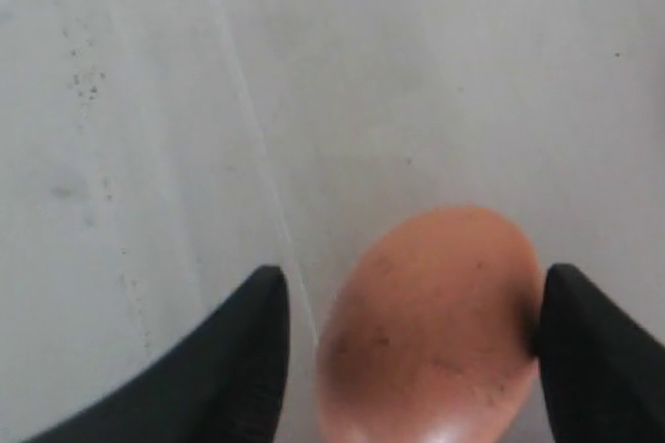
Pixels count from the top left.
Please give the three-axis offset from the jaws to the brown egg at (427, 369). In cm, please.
0.2 centimetres to the right, then 0.3 centimetres down, then 1.3 centimetres back
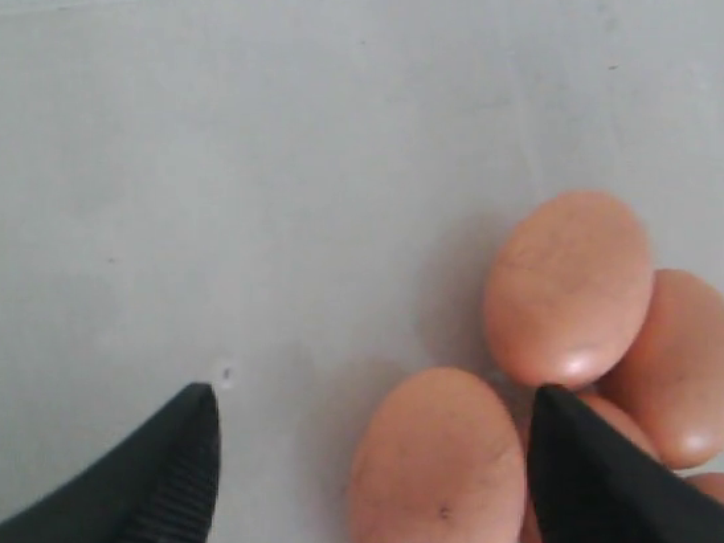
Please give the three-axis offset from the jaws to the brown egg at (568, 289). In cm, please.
4.7 centimetres to the right, then 0.6 centimetres up, then 4.9 centimetres forward
